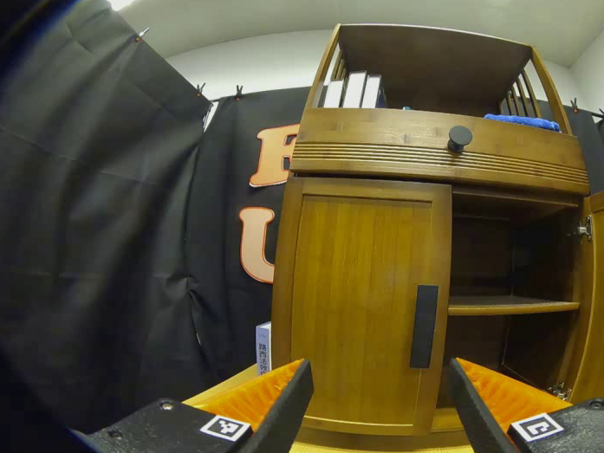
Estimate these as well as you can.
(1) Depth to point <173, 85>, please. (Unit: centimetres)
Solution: 106.0 cm.
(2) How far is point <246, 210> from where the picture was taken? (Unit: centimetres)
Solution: 111.4 cm.
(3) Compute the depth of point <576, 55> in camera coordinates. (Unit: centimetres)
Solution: 95.1 cm.
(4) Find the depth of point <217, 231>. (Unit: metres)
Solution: 1.148 m.
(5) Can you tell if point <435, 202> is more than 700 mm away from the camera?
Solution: No.
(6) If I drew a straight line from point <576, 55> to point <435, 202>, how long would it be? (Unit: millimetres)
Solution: 2514 mm.
